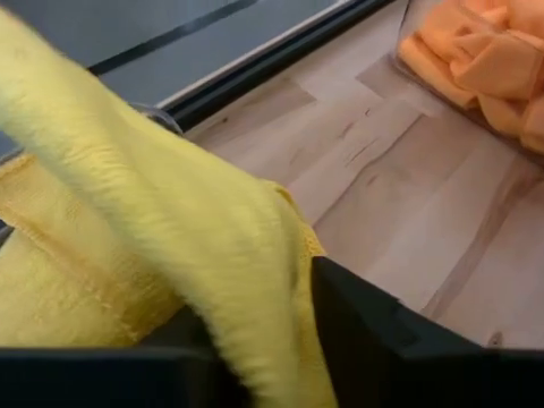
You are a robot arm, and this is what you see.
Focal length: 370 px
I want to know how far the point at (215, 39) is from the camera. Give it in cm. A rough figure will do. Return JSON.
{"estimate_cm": 170}
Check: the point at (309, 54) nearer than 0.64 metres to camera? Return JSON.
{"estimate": true}
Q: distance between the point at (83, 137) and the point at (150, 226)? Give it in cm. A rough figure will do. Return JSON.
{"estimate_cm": 3}
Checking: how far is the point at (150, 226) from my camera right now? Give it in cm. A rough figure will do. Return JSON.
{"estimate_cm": 8}
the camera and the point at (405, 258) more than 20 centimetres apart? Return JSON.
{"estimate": true}
